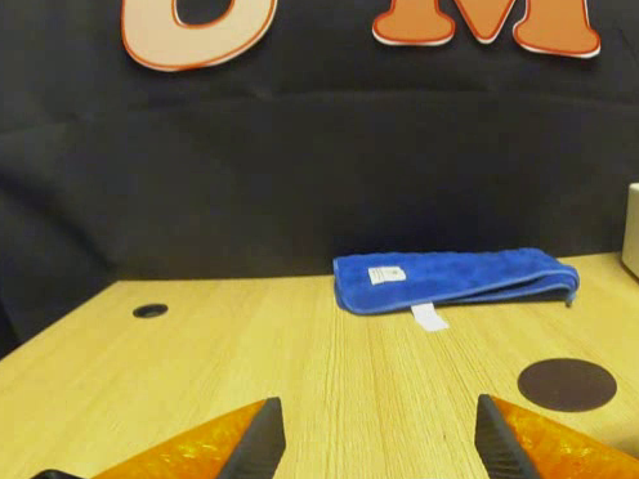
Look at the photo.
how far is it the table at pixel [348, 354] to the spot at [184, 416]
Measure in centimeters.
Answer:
19.4 cm
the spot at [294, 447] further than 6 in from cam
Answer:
Yep
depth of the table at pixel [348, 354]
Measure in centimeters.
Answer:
44.0 cm
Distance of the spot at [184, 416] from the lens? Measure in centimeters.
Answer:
33.3 cm
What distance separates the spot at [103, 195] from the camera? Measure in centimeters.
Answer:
63.7 cm
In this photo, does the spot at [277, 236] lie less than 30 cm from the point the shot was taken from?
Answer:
Nope
